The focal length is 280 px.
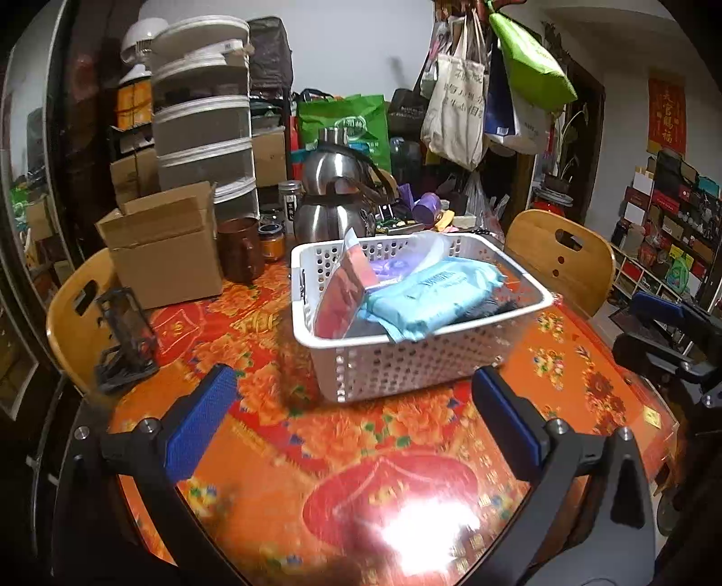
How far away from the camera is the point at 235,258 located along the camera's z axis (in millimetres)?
512

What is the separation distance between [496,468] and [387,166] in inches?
46.42

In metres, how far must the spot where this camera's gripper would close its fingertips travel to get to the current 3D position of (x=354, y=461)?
0.196

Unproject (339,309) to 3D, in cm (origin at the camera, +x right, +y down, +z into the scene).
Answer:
(-1.6, 2.6, 31.9)

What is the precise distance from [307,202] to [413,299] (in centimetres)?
34.6

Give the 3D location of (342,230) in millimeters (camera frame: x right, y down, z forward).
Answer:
(-20, -103, 501)

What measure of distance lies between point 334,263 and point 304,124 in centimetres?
91.6

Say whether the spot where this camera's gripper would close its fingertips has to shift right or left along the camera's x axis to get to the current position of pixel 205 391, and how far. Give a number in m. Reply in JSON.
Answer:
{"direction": "left", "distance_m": 0.053}

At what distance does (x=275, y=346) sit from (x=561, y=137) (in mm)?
2705

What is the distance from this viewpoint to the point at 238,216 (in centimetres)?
58.4

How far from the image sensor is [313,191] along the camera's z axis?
1.617 feet

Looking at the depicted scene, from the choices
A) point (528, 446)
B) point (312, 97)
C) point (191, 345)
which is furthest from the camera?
point (312, 97)

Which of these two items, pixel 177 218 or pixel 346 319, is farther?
pixel 177 218

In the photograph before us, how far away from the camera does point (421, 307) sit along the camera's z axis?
242 millimetres

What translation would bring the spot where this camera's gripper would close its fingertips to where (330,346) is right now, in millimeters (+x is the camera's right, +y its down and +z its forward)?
(-19, 16, 100)

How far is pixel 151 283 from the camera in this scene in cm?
42.6

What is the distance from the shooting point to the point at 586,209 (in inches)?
93.79

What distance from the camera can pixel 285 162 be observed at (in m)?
0.959

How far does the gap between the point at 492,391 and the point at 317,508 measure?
9.14 inches

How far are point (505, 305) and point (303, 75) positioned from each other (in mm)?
1412

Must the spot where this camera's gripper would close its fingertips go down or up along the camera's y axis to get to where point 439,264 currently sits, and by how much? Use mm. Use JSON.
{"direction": "up", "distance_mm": 60}

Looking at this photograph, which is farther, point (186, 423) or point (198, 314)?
point (198, 314)

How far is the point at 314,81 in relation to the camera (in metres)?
1.117

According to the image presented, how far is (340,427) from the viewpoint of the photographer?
0.292 metres

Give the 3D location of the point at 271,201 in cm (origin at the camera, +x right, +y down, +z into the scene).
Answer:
(-31.8, -32.9, 101.3)

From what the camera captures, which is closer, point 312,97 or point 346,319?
point 346,319

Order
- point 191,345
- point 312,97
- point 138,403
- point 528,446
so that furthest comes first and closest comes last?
point 312,97, point 191,345, point 138,403, point 528,446
